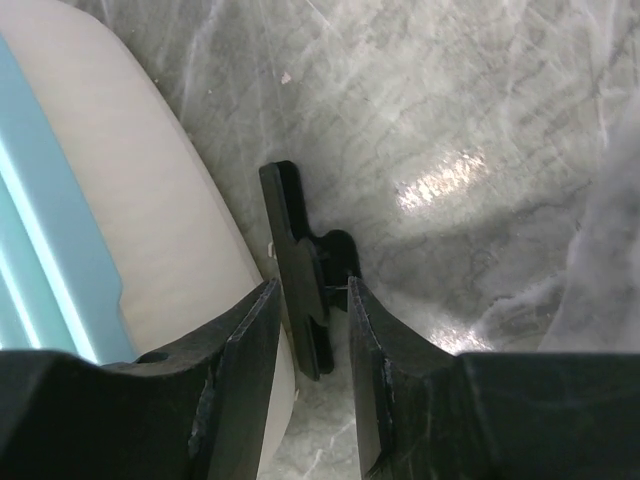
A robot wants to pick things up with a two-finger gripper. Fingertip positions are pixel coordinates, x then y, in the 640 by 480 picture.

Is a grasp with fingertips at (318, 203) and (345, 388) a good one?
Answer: Yes

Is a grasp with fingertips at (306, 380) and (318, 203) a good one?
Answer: No

